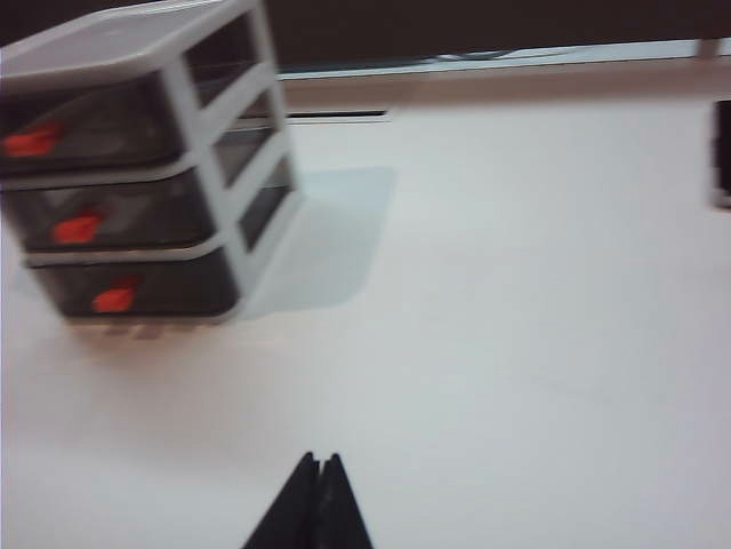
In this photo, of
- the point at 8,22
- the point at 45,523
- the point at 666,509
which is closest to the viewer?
the point at 666,509

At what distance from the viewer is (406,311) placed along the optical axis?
0.302 meters

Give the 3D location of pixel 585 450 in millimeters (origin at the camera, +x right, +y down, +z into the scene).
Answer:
(88, 73, 215)

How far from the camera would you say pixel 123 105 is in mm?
242

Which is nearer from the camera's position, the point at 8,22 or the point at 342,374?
the point at 342,374

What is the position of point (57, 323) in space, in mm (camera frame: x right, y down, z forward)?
(-208, 33, 345)

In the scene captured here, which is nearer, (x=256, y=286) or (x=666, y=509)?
(x=666, y=509)

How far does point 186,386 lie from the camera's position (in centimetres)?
28.0

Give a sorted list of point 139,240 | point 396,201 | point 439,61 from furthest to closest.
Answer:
point 439,61 > point 396,201 > point 139,240

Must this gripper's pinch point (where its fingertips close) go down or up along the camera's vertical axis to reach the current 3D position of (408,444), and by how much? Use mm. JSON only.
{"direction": "down", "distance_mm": 39}

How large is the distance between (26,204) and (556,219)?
324 mm

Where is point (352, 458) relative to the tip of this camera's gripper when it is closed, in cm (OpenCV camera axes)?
(0.0, 4.4, 13.3)

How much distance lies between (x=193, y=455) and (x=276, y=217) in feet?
0.624

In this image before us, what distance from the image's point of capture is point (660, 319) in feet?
0.873

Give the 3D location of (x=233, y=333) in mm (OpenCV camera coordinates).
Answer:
(-83, 36, 310)

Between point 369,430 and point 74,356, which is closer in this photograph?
point 369,430

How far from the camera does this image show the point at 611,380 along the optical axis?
24.1 centimetres

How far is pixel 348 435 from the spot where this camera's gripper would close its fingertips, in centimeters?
14.8

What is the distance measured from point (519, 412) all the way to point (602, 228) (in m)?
0.160

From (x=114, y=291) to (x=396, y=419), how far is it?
0.615 ft

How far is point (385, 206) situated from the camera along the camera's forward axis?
40.5 cm

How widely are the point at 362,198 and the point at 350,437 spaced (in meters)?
0.229

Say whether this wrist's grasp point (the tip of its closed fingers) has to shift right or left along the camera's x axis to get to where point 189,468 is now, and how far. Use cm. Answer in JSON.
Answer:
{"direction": "left", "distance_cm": 7.5}

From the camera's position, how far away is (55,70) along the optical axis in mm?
234

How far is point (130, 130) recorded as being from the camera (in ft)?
0.817

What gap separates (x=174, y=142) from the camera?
0.257 metres

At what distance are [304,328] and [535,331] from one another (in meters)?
0.129
